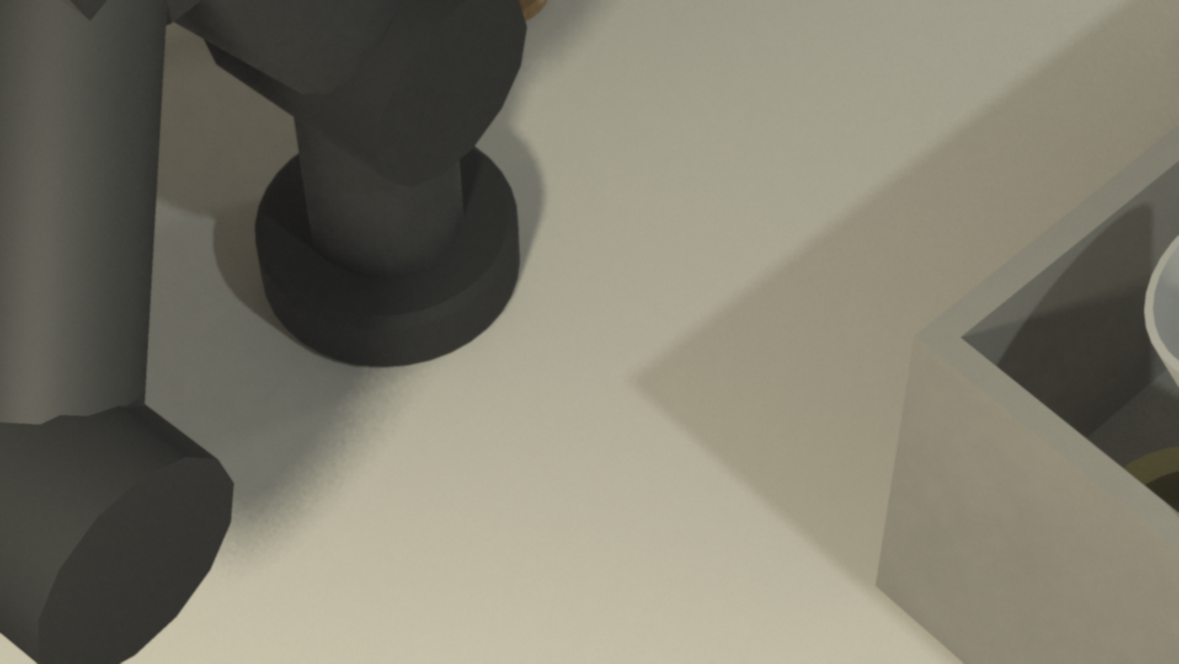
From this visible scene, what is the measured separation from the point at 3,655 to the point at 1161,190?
481 millimetres

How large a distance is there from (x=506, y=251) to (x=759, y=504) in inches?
5.98

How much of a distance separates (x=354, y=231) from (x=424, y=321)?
0.159 ft

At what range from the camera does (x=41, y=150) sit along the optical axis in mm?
816

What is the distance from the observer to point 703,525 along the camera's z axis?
108.0cm

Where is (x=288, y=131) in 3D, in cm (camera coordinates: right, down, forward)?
(-13.7, -9.1, 120.5)

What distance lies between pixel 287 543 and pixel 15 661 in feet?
0.383

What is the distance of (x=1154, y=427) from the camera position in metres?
1.103

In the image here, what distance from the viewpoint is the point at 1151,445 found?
109.8 cm

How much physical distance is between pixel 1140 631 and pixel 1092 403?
6.79 inches

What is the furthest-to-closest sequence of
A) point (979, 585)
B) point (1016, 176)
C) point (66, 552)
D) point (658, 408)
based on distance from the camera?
1. point (1016, 176)
2. point (658, 408)
3. point (979, 585)
4. point (66, 552)

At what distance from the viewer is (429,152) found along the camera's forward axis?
1.031 metres

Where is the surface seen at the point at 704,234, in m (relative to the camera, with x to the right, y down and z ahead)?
(0.051, -0.043, 1.168)

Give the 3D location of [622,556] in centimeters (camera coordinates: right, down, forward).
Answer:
(1.3, 9.0, 107.2)

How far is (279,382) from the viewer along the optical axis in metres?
1.123

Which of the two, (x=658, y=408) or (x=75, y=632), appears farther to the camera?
(x=658, y=408)

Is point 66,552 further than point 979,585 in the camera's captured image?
No

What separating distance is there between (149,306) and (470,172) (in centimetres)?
31.2

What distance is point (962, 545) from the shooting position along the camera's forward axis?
98.6cm

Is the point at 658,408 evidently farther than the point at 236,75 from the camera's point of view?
Yes

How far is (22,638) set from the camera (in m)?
0.824

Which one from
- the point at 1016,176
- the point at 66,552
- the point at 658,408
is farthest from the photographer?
the point at 1016,176

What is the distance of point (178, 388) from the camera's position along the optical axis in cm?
112.2
